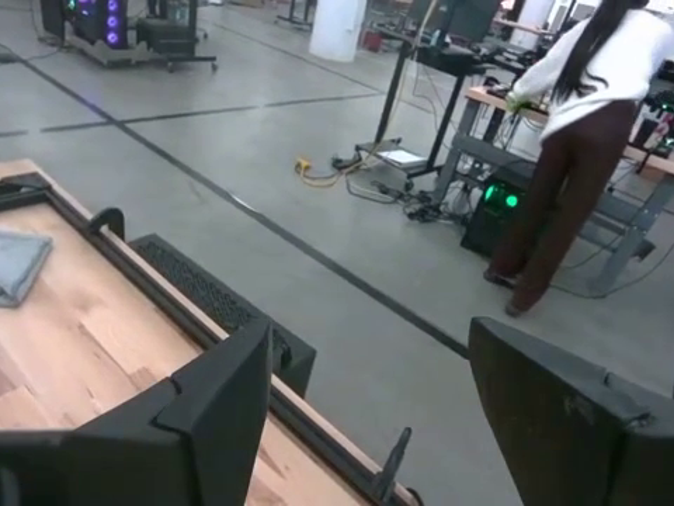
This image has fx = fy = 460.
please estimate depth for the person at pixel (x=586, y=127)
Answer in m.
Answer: 1.88 m.
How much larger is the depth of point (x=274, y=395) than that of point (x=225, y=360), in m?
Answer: 0.47 m.
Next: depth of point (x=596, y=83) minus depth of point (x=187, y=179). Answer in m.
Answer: -0.87 m.
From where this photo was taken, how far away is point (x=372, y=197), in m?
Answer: 3.07 m.
